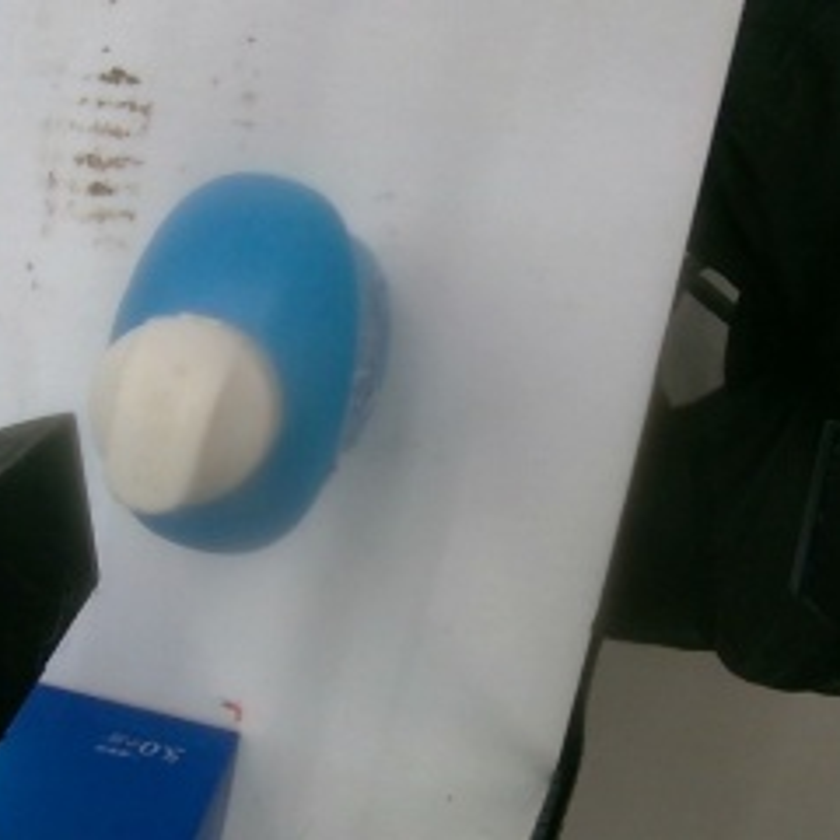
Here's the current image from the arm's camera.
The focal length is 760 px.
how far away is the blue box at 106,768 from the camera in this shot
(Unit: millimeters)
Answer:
298 millimeters
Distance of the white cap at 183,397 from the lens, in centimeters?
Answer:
12.5 centimeters
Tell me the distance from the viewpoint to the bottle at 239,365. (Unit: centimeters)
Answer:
13.0 centimeters
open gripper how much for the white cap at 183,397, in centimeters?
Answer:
3.2 centimeters
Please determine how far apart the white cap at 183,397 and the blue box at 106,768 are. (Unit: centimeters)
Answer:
23.4 centimeters
